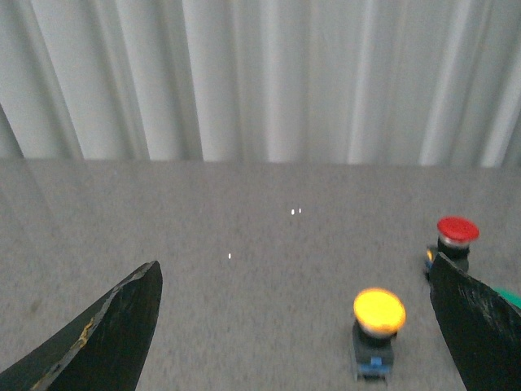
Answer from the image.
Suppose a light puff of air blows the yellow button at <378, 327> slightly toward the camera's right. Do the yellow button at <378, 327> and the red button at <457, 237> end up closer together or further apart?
closer together
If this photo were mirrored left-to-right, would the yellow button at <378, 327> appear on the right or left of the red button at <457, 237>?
right
